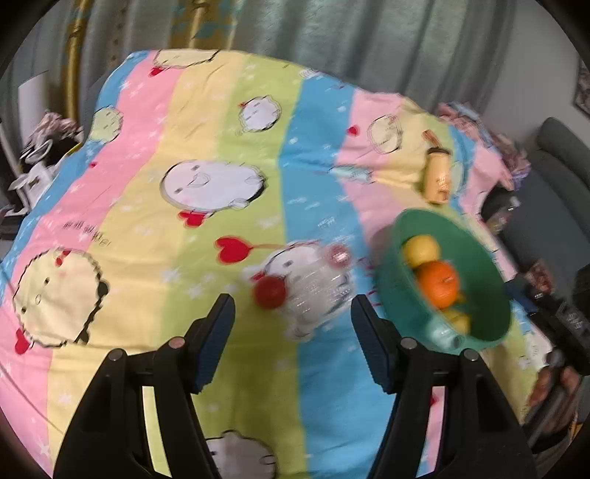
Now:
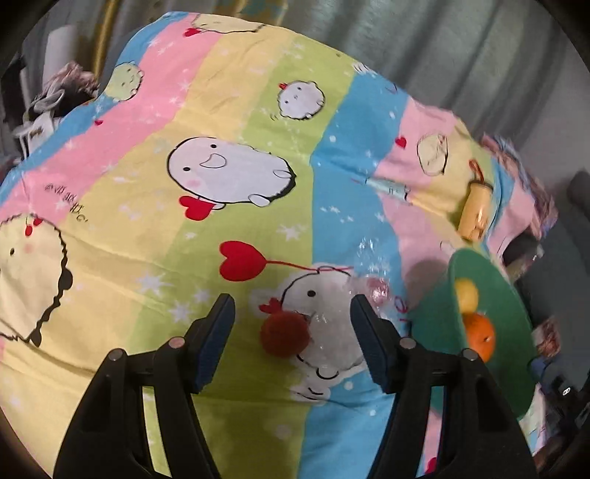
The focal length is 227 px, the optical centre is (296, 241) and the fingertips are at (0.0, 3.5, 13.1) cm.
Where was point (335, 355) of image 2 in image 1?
[313, 305]
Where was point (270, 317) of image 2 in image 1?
[258, 283]
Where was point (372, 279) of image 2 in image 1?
[333, 246]
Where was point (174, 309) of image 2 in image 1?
[191, 289]
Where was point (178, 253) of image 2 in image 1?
[186, 252]
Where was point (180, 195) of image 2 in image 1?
[178, 211]
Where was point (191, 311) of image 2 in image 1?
[203, 288]
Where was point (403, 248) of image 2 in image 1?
[365, 219]
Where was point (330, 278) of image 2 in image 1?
[301, 250]
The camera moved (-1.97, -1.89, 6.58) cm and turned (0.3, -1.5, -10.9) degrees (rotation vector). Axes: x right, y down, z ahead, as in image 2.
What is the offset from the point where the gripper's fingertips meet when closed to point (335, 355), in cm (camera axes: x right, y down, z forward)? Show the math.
Same point in image 1: (313, 305)
Lens distortion: too large to triangulate
Depth ≈ 15.7 cm
Right of the camera ≈ 3.0 cm
Down from the camera ≈ 8.9 cm
Offset = (right, down, depth) - fingertips = (3.0, 8.9, 15.7) - (0.0, 3.5, 13.1) = (3.0, 5.4, 2.6) cm
Would closing now pinch that exact spot? no
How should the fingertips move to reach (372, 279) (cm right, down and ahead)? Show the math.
Same point in image 1: (333, 246)
Lens distortion: too large to triangulate
Depth ≈ 19.6 cm
Right of the camera ≈ 6.9 cm
Down from the camera ≈ 3.5 cm
Offset = (right, down, depth) - fingertips = (6.9, 3.5, 19.6) - (0.0, 3.5, 13.1) = (6.9, 0.0, 6.5) cm
Would closing now pinch that exact spot? no
